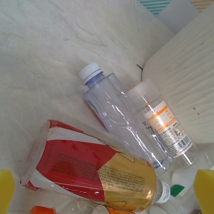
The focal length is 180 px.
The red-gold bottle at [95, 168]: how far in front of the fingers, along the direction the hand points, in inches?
About 2.5 in, forward only.
